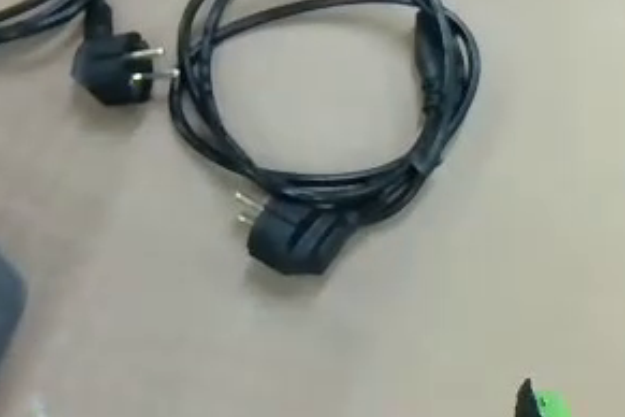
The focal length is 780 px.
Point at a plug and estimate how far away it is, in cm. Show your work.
Location: (297, 237)
Endpoints: (282, 274), (299, 202)
Span in the image = √((299 − 282)² + (274 − 202)²) = 74 px
Real span ≈ 3.4 cm
Distance from the camera = focal length × real span / span in the image = 780 × 3.4 / 74 = 35.8 cm
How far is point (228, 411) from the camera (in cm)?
36.4
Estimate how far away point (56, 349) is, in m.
0.36
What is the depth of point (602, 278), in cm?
39.4
